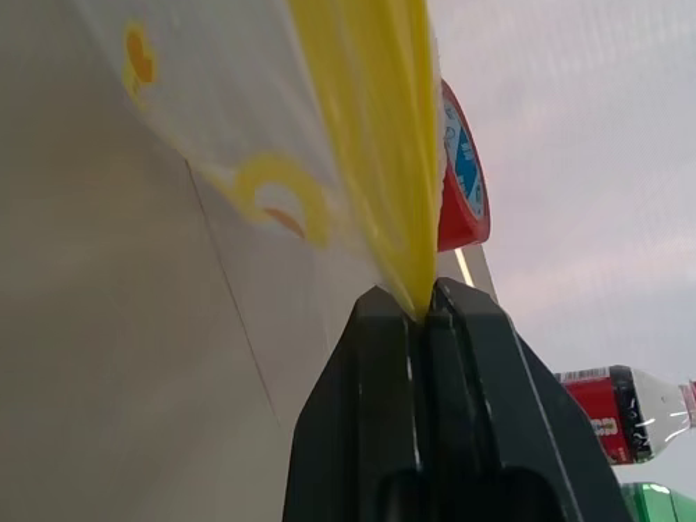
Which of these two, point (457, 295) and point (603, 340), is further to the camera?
point (603, 340)

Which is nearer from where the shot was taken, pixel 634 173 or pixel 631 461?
pixel 631 461

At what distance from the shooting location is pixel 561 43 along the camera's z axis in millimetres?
629

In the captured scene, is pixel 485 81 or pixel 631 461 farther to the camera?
pixel 485 81

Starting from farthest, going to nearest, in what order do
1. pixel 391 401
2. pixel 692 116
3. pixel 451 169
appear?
pixel 692 116, pixel 451 169, pixel 391 401

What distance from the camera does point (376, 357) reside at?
0.069 metres

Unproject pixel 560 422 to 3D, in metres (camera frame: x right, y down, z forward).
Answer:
(0.024, 0.018, 0.062)

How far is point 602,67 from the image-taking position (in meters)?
0.618

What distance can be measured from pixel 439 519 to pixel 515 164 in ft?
2.155

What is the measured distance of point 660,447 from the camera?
1.085 feet

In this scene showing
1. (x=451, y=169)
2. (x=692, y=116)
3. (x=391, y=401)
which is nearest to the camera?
(x=391, y=401)

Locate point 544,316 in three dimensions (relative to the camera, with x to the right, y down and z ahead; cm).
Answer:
(25.0, 7.1, 69.1)

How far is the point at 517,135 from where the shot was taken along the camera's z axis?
665mm

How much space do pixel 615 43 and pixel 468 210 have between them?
43.1cm

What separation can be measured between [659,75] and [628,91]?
0.114 feet

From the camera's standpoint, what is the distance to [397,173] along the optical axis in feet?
0.229

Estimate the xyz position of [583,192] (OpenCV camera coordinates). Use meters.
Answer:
(0.285, -0.082, 0.649)

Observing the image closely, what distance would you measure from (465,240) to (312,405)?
27.8 centimetres

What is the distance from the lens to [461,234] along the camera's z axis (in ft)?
1.077

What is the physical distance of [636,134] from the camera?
0.617 meters

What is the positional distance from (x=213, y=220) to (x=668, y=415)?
0.294 m

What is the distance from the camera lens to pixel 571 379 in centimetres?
35.8
